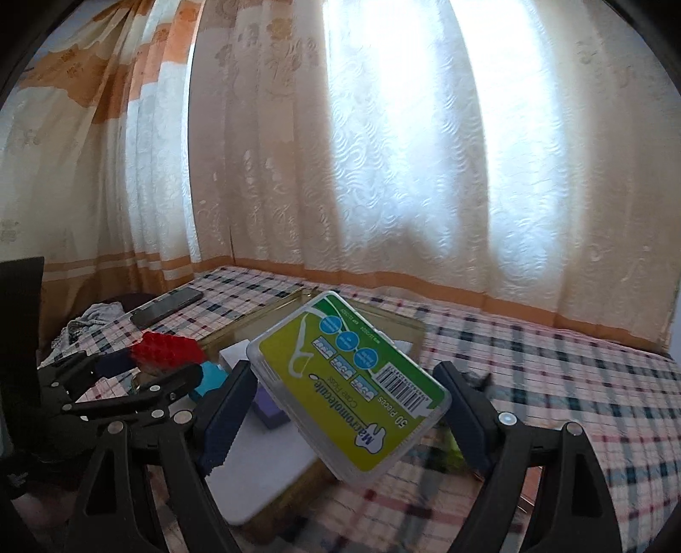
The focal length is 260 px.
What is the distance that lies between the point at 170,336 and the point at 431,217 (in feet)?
1.31

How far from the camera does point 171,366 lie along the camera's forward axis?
149mm

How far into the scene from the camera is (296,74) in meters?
0.35

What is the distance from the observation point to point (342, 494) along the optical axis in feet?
0.52

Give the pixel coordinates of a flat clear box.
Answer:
[347, 385]

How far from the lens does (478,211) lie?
13.70 inches

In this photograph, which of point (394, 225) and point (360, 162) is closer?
point (360, 162)

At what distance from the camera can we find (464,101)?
0.27 metres

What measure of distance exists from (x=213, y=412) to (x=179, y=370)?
93mm

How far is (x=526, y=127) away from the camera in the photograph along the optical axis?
25.2cm

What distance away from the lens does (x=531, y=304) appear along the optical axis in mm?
365

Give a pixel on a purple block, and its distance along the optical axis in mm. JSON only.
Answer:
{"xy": [268, 411], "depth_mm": 211}

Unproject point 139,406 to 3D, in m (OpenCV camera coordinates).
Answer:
(-0.108, 0.061, 0.098)

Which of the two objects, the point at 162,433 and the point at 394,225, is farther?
the point at 394,225

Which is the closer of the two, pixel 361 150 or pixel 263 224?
pixel 361 150

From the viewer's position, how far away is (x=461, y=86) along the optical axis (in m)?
0.26

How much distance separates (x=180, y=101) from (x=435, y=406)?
893 mm

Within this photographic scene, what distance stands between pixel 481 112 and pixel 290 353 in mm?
410

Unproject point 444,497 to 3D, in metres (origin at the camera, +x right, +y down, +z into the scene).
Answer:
(0.080, 0.161, 0.148)
